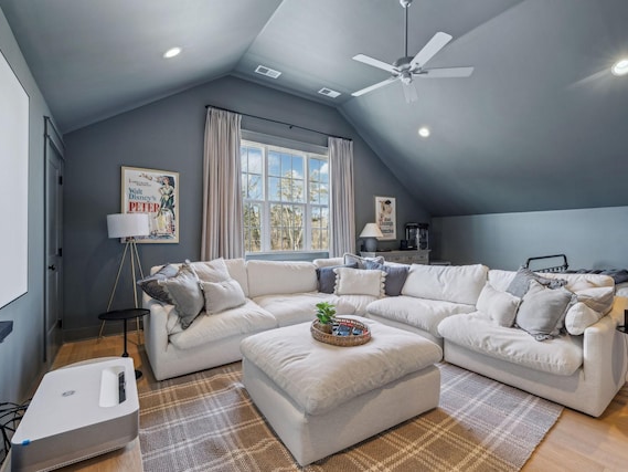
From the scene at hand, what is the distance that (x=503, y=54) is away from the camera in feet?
11.4

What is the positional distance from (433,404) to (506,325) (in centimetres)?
92

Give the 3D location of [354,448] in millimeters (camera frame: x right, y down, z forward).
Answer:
(228, 1170, 1761)

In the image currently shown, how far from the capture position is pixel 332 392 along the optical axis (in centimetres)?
160

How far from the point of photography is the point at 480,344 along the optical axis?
243cm

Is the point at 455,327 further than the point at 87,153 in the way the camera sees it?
No

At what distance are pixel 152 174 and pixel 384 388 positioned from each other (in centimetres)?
366

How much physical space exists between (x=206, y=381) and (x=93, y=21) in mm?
2578

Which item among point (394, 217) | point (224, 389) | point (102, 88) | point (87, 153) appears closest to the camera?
point (224, 389)

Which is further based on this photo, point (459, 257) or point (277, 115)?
point (459, 257)

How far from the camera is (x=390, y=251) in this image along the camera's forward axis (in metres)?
6.06

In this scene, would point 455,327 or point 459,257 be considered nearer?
point 455,327

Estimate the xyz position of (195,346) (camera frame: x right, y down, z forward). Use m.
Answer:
(-0.98, 0.92, 2.72)

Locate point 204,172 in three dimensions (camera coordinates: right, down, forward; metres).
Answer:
(-1.46, -0.84, 4.37)

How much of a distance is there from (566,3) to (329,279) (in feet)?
11.6

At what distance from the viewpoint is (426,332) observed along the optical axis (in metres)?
2.96

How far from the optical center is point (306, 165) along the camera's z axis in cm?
543

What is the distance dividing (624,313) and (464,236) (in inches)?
177

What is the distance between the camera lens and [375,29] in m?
3.41

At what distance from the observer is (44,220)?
8.75 feet

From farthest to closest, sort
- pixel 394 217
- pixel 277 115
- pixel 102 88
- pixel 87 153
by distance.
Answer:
pixel 394 217 > pixel 277 115 > pixel 87 153 > pixel 102 88

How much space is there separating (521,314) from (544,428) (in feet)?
2.60

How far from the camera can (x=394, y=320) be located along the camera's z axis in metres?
3.27
